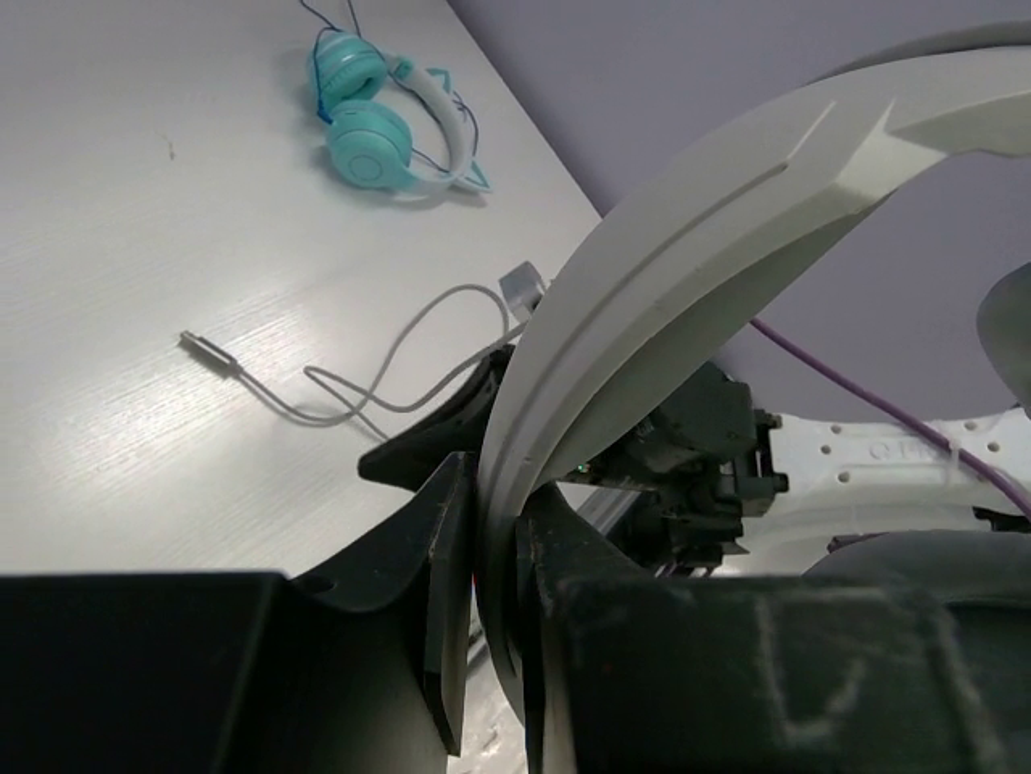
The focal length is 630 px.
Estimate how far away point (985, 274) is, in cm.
62.1
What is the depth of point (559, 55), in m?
0.803
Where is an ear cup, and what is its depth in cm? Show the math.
Pixel: (366, 136)
Endpoints: (369, 102), (369, 187)
Size in the image = 187 - 102 = 85 px
Actual size ≈ 8.2 cm
Depth = focal length × actual size / size in the image = 630 × 8.2 / 85 = 60.8 cm
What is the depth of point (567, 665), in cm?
3.2
